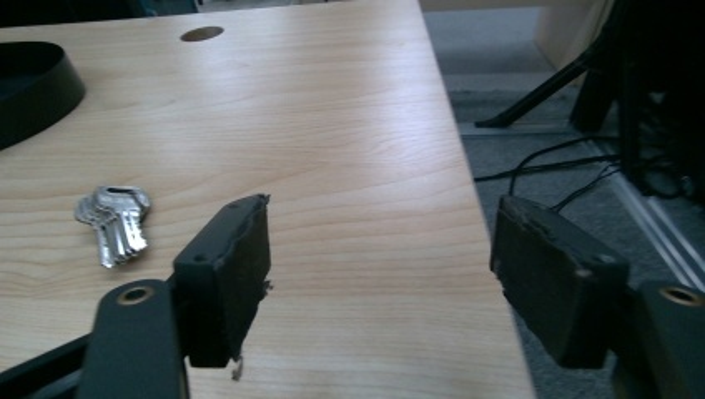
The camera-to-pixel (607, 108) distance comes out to 117.3 cm.
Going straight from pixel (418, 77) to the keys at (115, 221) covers 23.3 cm.
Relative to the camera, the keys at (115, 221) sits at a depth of 17.8 cm.
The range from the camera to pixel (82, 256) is 17.6 cm.
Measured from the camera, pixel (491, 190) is 109.6 cm away.
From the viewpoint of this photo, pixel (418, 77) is 29.2 cm away.
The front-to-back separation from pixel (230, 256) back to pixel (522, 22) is 193.3 cm.
